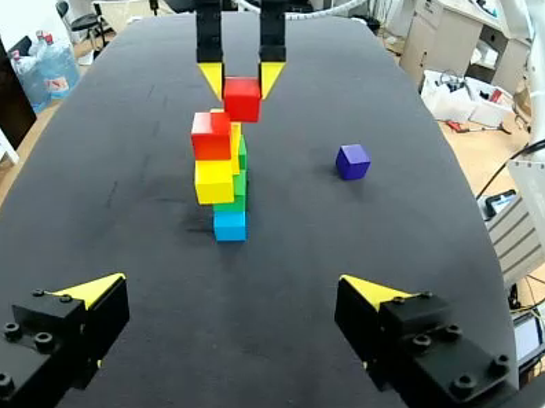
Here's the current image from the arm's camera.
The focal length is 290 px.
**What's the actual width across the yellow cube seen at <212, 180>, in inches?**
1.2 in

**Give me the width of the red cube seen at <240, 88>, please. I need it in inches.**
1.2 in

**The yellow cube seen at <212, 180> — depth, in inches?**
9.1 in

